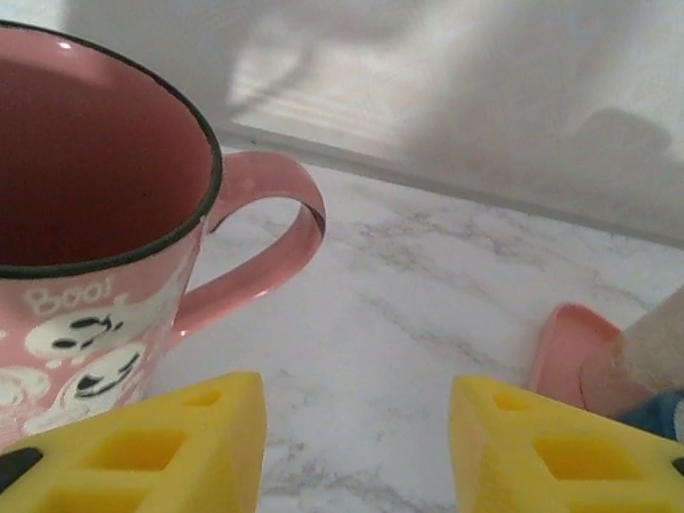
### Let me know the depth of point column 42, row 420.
13.0cm

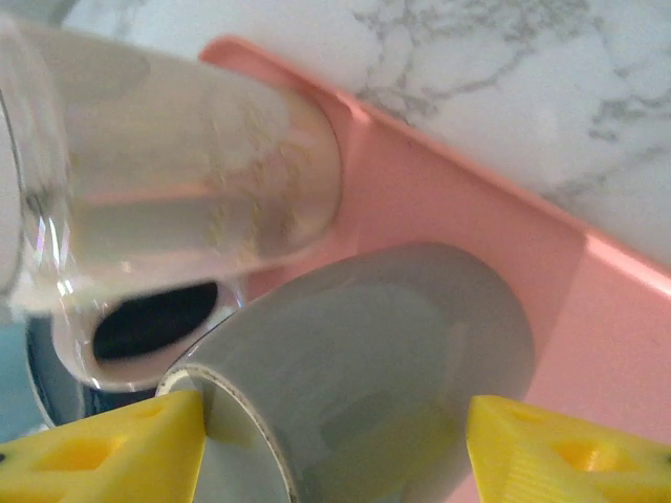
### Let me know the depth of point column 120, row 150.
10.4cm

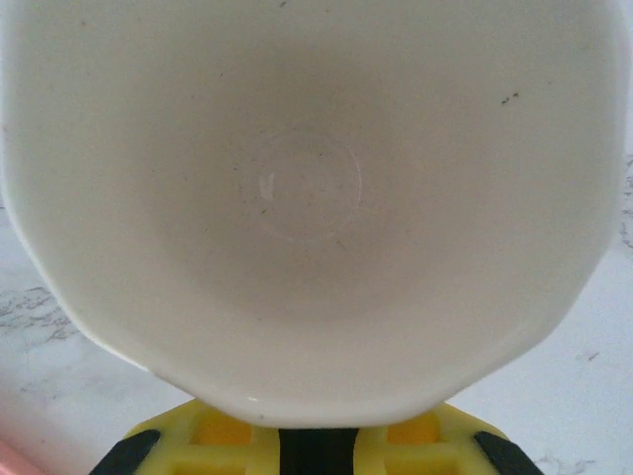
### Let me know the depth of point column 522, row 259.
6.3cm

